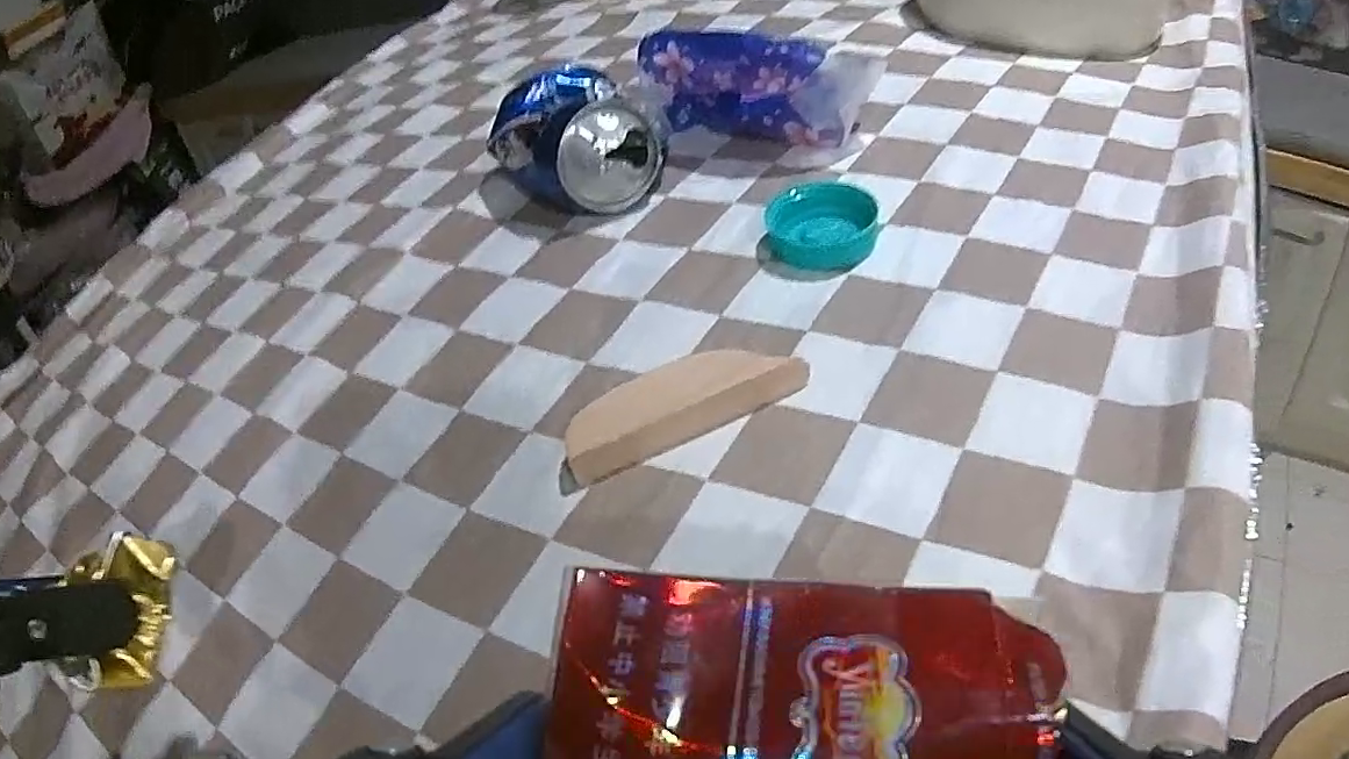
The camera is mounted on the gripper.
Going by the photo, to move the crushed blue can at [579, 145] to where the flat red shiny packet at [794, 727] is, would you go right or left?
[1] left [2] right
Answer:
2
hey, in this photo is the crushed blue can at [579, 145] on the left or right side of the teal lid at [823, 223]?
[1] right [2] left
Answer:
2
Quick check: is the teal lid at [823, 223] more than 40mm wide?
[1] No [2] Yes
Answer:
2
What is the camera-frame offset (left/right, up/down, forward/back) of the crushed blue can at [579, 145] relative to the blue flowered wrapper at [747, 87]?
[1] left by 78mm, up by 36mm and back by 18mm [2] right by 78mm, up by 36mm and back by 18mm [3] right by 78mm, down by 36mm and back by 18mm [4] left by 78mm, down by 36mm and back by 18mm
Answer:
4
